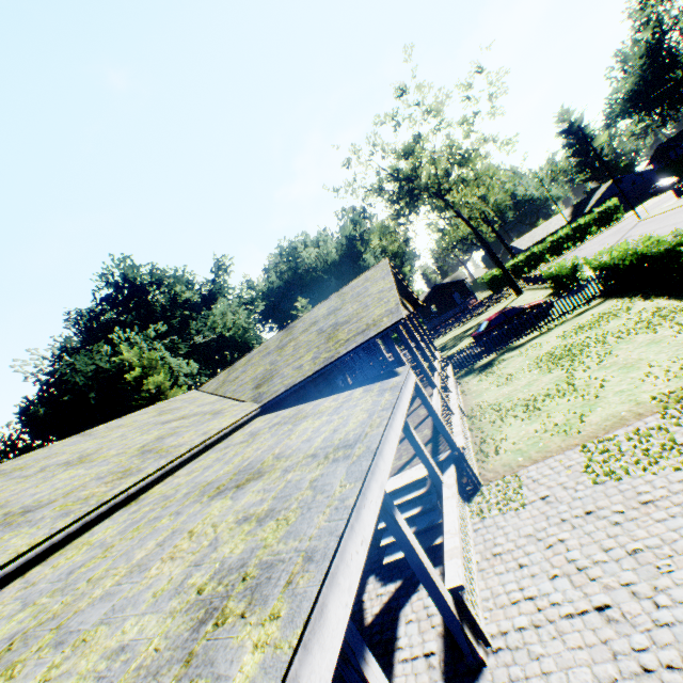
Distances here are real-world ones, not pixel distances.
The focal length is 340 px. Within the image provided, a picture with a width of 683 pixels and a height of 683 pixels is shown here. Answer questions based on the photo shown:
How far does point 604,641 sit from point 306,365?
706 centimetres

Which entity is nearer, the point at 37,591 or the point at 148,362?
the point at 37,591

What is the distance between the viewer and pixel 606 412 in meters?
8.14

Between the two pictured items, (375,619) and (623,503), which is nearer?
(623,503)

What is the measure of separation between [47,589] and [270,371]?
7.70 meters

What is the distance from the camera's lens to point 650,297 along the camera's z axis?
13398mm

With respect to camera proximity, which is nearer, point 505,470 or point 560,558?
point 560,558

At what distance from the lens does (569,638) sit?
13.9 ft

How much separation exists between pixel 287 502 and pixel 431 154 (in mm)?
37898

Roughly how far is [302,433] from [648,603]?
15.7 ft

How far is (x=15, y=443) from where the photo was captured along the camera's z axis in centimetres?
3647

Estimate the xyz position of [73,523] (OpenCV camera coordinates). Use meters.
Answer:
(-3.40, 2.30, 4.32)

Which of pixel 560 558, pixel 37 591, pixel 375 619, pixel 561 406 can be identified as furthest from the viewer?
pixel 561 406

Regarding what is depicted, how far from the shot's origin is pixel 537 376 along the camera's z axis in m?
12.7

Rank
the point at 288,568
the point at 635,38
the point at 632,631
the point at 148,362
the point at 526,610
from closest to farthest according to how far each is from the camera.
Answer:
the point at 288,568
the point at 632,631
the point at 526,610
the point at 148,362
the point at 635,38

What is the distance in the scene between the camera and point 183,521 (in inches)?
140

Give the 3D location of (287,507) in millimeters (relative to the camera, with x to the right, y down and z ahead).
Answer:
(-466, 1436, 2955)

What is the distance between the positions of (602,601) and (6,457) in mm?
50284

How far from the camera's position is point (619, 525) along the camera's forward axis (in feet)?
17.3

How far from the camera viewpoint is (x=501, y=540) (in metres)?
6.34

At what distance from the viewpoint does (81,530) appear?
4633mm

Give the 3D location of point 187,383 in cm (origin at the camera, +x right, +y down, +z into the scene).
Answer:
(-1713, 468, 3794)

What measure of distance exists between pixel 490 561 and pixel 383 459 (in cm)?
403
